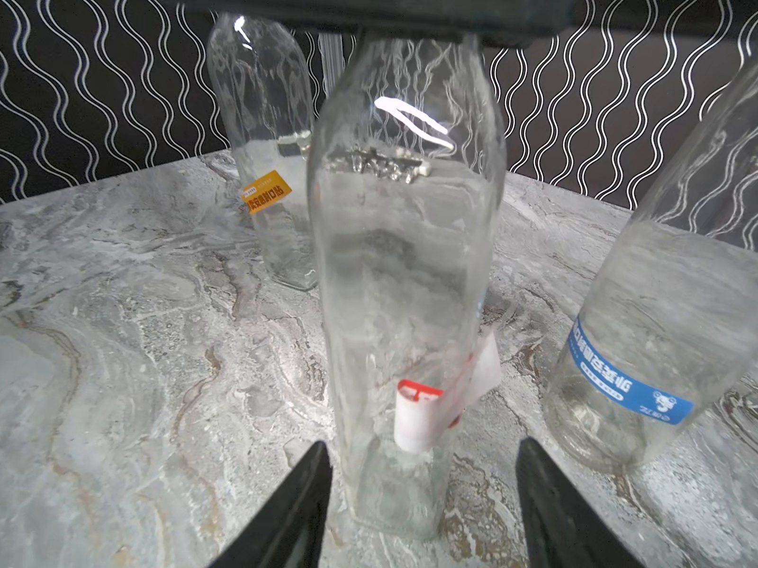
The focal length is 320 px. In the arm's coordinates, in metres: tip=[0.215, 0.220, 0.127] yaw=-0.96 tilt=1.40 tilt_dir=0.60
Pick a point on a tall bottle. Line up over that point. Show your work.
Tall bottle: pixel (699, 295)
Where the gripper would land: below the picture
Error right in the picture ~ 0.111 m
Error up in the picture ~ 0.056 m
Picture right, in the arm's axes = (cos(yaw), sin(yaw)) = (cos(-0.96), sin(-0.96)) = (0.574, -0.819)
Picture up, in the arm's axes = (-sin(yaw), cos(yaw)) = (0.819, 0.574)
Move = error right * picture right + error up * picture up = 0.111 * (0.574, -0.819) + 0.056 * (0.819, 0.574) = (0.110, -0.059) m
Goal = tip + move = (0.215, 0.220) + (0.110, -0.059) = (0.325, 0.161) m
Length of the move = sqrt(0.110**2 + (-0.059)**2) = 0.125 m
Lined up to begin with (within 0.02 m)? 0.125 >= 0.02, so no
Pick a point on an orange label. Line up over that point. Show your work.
Orange label: pixel (266, 191)
Where the gripper would land: below the picture
Error right in the picture ~ -0.130 m
Error up in the picture ~ 0.200 m
Picture right, in the arm's axes = (cos(yaw), sin(yaw)) = (cos(-0.96), sin(-0.96)) = (0.574, -0.819)
Picture up, in the arm's axes = (-sin(yaw), cos(yaw)) = (0.819, 0.574)
Move = error right * picture right + error up * picture up = -0.130 * (0.574, -0.819) + 0.200 * (0.819, 0.574) = (0.089, 0.221) m
Goal = tip + move = (0.215, 0.220) + (0.089, 0.221) = (0.304, 0.441) m
Length of the move = sqrt(0.089**2 + 0.221**2) = 0.238 m
Lined up to begin with (within 0.02 m)? 0.238 >= 0.02, so no
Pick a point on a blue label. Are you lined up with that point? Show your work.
Blue label: pixel (624, 378)
Where the gripper would land: below the picture
Error right in the picture ~ 0.103 m
Error up in the picture ~ 0.057 m
Picture right, in the arm's axes = (cos(yaw), sin(yaw)) = (cos(-0.96), sin(-0.96)) = (0.574, -0.819)
Picture up, in the arm's axes = (-sin(yaw), cos(yaw)) = (0.819, 0.574)
Move = error right * picture right + error up * picture up = 0.103 * (0.574, -0.819) + 0.057 * (0.819, 0.574) = (0.106, -0.052) m
Goal = tip + move = (0.215, 0.220) + (0.106, -0.052) = (0.321, 0.168) m
Length of the move = sqrt(0.106**2 + (-0.052)**2) = 0.118 m
Lined up (within 0.02 m)? 0.118 >= 0.02, so no
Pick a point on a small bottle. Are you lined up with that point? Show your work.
Small bottle: pixel (266, 147)
Where the gripper would land: below the picture
Error right in the picture ~ -0.123 m
Error up in the picture ~ 0.201 m
Picture right, in the arm's axes = (cos(yaw), sin(yaw)) = (cos(-0.96), sin(-0.96)) = (0.574, -0.819)
Picture up, in the arm's axes = (-sin(yaw), cos(yaw)) = (0.819, 0.574)
Move = error right * picture right + error up * picture up = -0.123 * (0.574, -0.819) + 0.201 * (0.819, 0.574) = (0.094, 0.216) m
Goal = tip + move = (0.215, 0.220) + (0.094, 0.216) = (0.309, 0.436) m
Length of the move = sqrt(0.094**2 + 0.216**2) = 0.236 m
Lined up (within 0.02 m)? 0.236 >= 0.02, so no
